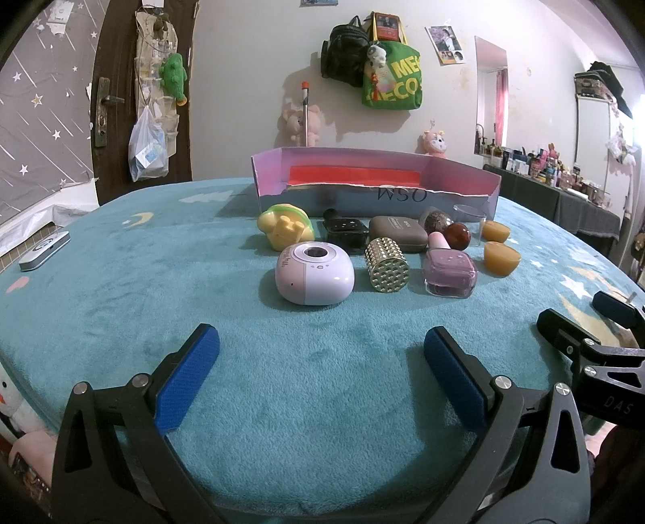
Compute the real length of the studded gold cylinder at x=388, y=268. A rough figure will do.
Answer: The physical length of the studded gold cylinder at x=388, y=268 comes to roughly 4 cm.
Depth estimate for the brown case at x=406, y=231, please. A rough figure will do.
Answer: The scene depth at the brown case at x=406, y=231 is 20 cm.
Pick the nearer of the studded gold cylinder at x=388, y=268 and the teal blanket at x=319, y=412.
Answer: Between the studded gold cylinder at x=388, y=268 and the teal blanket at x=319, y=412, the one closer to the camera is the teal blanket.
